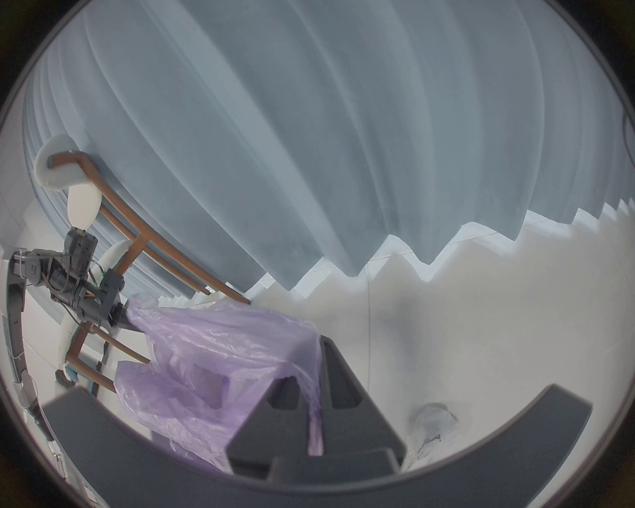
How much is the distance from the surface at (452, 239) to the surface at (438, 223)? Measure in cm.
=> About 13 centimeters, straight-line.
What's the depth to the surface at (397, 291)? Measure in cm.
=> About 34 centimeters from the camera.
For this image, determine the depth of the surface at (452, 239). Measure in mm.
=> The camera is 331 millimeters from the surface at (452, 239).
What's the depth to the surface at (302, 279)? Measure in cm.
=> 49 centimeters from the camera.
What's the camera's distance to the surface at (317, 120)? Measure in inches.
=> Around 8 inches.
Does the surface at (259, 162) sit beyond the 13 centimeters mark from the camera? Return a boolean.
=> True
